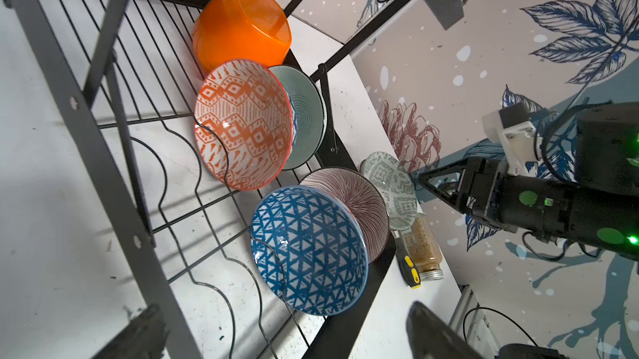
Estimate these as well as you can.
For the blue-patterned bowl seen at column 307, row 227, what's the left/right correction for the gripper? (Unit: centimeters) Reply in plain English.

Taken left-right from the claw, the blue-patterned bowl seen at column 307, row 227 is located 2.4 centimeters to the right.

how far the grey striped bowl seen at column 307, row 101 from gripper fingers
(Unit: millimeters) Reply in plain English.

The Euclidean distance from the gripper fingertips to the grey striped bowl seen at column 307, row 101 is 221 millimeters.

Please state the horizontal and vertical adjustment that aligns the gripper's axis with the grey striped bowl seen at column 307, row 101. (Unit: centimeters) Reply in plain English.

The alignment correction needed for the grey striped bowl seen at column 307, row 101 in gripper coordinates is 2.8 centimeters to the right and 2.3 centimeters up.

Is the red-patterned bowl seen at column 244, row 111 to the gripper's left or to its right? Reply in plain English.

With the gripper as reference, the red-patterned bowl seen at column 244, row 111 sits to the left.

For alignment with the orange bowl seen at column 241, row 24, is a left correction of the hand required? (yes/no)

yes

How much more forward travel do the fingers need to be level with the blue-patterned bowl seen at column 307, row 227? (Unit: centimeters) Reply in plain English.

Looking down the gripper's axis, the fingertips are behind the blue-patterned bowl seen at column 307, row 227 by 13.5 centimeters.

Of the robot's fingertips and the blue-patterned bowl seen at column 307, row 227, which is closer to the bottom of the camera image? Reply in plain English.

The robot's fingertips are nearer the bottom of the camera image than the blue-patterned bowl seen at column 307, row 227.

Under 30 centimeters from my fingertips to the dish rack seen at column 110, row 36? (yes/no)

yes

